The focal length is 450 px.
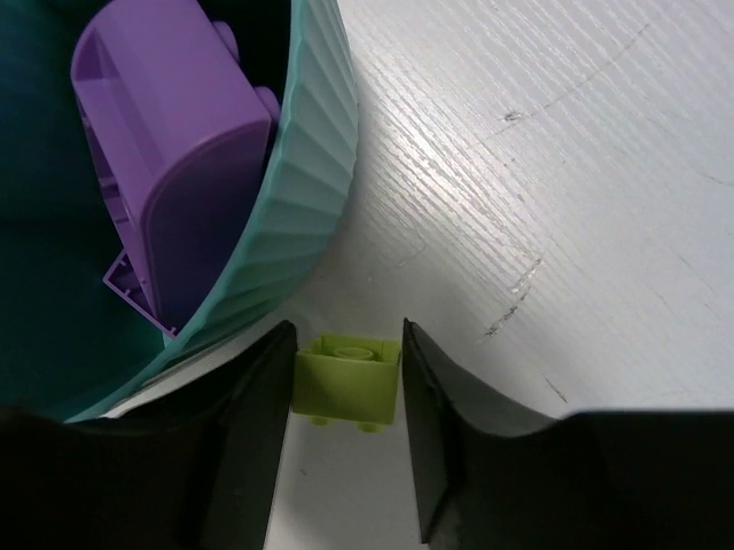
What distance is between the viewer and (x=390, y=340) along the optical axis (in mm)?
148

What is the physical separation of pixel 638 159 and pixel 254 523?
15.5cm

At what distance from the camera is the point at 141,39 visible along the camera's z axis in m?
0.06

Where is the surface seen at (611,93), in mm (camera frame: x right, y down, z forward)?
(81, -62, 147)

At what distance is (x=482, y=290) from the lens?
0.16 meters

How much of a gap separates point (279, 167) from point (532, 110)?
11.5 cm

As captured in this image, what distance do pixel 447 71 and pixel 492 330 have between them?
9.1 cm

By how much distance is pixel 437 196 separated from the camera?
6.18 inches

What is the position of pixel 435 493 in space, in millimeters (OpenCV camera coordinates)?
(11, 35, 75)

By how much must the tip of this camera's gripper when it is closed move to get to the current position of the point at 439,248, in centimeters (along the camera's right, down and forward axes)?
(3.2, -2.8, 0.9)

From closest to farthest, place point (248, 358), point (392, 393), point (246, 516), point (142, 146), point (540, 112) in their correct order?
point (142, 146) → point (246, 516) → point (248, 358) → point (392, 393) → point (540, 112)

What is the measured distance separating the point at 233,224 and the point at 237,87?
24 mm

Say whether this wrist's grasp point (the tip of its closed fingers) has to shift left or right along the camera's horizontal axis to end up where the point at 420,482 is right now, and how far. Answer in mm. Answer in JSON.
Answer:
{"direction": "right", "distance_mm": 17}

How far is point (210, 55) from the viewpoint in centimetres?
6.3

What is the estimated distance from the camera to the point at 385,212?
159mm

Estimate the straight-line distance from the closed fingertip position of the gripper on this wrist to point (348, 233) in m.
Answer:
0.04

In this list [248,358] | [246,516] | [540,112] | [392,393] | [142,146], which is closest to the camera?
[142,146]

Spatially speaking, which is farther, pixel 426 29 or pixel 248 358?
pixel 426 29

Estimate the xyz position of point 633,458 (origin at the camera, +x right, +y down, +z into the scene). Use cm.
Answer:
(1.9, 1.3, 3.2)

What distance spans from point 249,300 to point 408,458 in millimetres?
107

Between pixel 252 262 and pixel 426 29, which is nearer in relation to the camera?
pixel 252 262

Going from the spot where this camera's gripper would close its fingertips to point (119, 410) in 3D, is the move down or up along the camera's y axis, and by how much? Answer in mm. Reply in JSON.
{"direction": "down", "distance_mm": 35}

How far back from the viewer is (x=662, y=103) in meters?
0.14

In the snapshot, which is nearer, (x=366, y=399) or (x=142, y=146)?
(x=142, y=146)

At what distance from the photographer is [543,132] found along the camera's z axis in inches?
5.93

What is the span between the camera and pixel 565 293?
15.5cm

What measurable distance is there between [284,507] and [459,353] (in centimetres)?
9.1
